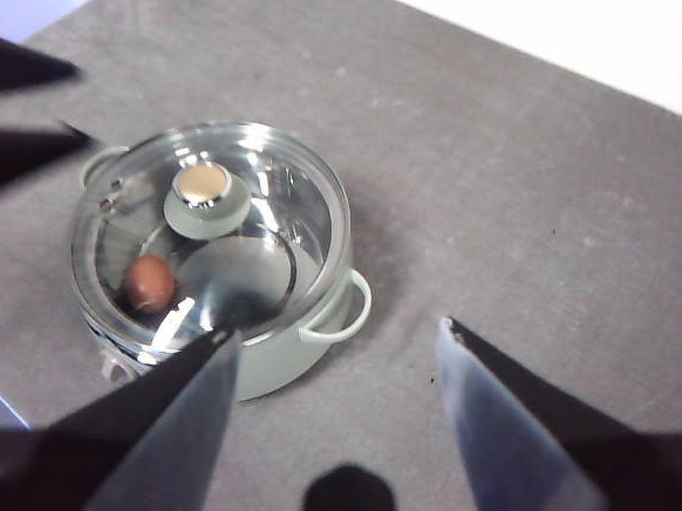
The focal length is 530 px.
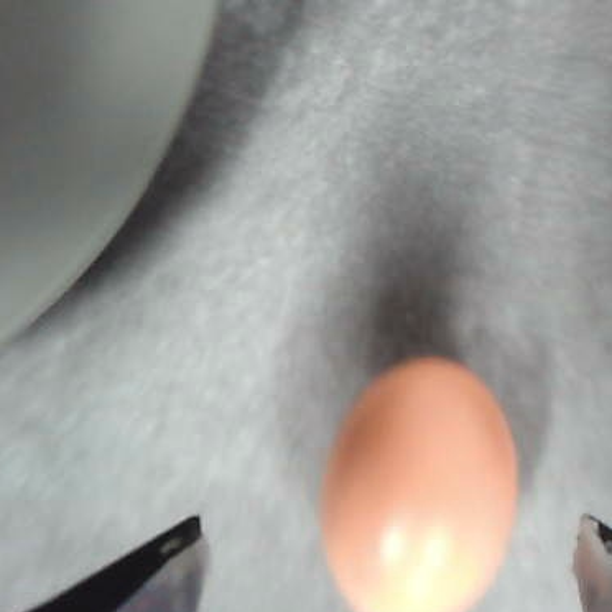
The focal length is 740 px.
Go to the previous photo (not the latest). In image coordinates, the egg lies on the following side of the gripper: left.
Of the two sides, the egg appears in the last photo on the right.
